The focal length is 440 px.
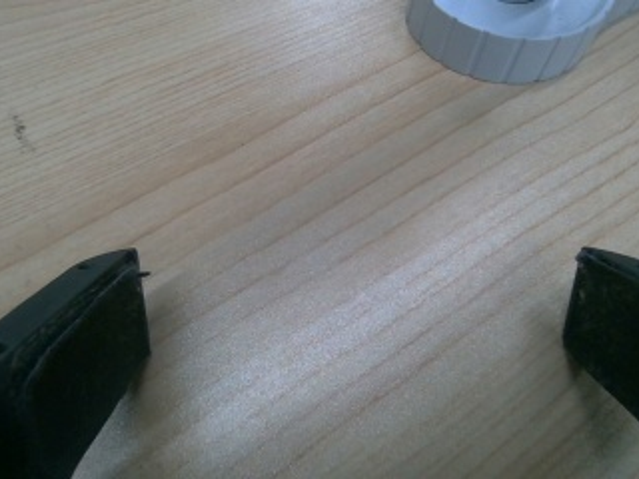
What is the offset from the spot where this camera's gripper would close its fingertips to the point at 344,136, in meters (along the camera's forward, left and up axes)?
(0.007, 0.000, 0.036)

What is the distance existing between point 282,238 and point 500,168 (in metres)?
0.061

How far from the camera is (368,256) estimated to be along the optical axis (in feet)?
0.343

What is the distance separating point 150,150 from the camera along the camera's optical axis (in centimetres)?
11.8

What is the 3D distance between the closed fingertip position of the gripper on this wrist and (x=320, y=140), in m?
0.036

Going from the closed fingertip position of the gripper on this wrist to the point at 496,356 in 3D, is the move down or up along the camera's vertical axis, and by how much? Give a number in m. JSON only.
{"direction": "down", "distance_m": 0.018}

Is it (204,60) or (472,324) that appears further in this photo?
(204,60)

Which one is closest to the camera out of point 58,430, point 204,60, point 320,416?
point 58,430

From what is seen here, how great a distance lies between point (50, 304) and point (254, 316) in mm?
43

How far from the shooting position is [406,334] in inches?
3.78

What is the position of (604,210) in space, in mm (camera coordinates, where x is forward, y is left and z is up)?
(111, -72, 7)

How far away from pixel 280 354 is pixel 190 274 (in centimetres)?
2.9

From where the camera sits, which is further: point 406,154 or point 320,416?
point 406,154

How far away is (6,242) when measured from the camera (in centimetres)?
10.5

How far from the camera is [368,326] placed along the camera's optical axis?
97mm

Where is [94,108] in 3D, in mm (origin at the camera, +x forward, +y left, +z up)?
(124, 66, 38)

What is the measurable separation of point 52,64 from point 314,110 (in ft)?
0.275

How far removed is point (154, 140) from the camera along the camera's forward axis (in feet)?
0.391

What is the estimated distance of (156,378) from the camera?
0.299 ft

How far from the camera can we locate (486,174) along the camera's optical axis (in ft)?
0.379

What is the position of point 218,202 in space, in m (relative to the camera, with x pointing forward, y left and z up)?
(0.111, 0.026, 0.009)

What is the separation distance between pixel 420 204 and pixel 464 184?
14mm

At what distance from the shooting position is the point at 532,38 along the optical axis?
0.118m

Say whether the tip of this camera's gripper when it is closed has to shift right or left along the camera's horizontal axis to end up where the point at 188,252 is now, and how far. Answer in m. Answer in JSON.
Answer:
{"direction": "left", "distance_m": 0.038}

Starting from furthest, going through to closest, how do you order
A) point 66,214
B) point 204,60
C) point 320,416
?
point 204,60, point 66,214, point 320,416

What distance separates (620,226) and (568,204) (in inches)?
0.51
